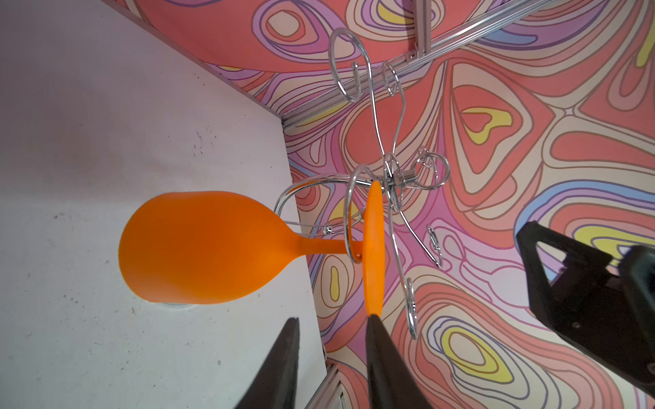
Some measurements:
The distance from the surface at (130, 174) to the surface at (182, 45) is 12 in.
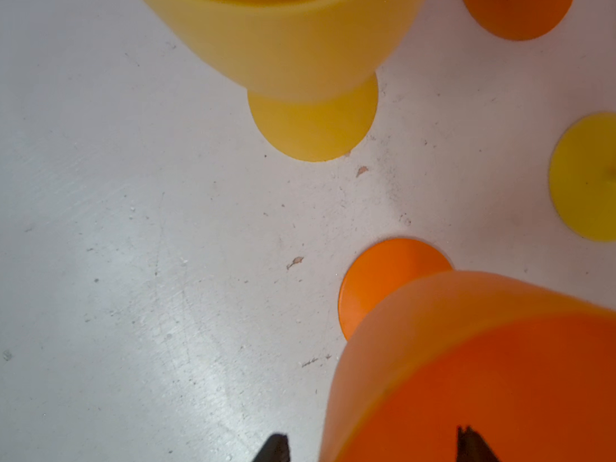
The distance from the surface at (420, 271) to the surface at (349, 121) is 4 in.
